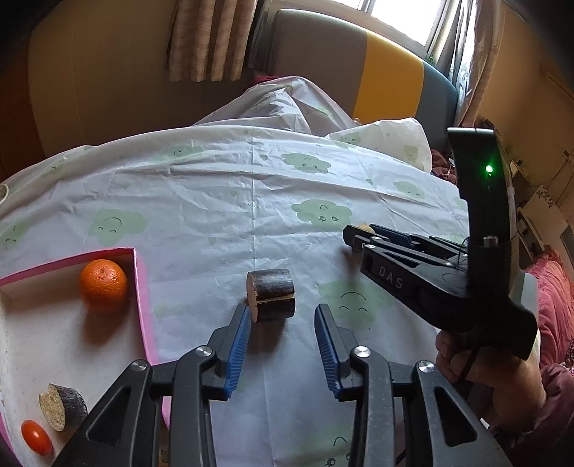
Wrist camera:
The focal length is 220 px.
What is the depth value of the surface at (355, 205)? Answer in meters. 0.249 meters.
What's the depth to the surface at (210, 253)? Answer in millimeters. 173 millimeters.
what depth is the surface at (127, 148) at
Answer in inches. 8.4 inches.
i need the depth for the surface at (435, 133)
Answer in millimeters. 917 millimeters.
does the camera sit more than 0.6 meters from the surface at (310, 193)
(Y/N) N.
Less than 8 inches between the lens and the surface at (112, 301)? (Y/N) Y.
